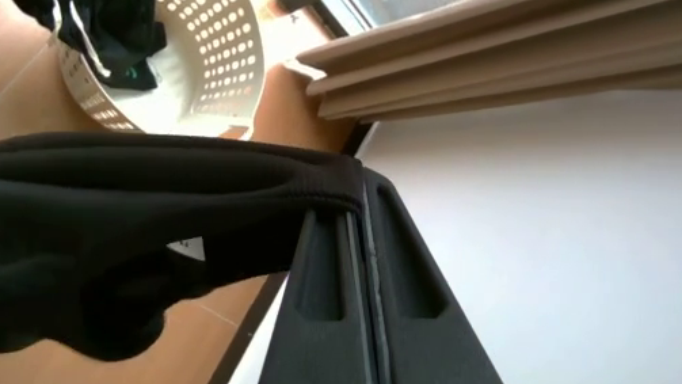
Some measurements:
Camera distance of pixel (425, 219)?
97.1 centimetres

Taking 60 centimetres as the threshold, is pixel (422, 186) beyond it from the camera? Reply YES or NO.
YES

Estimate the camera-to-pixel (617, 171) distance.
75.7 centimetres

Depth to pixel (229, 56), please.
89.4 centimetres

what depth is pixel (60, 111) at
90.1 centimetres

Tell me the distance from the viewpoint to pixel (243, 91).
89.6 centimetres

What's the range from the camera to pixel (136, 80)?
90.0 centimetres

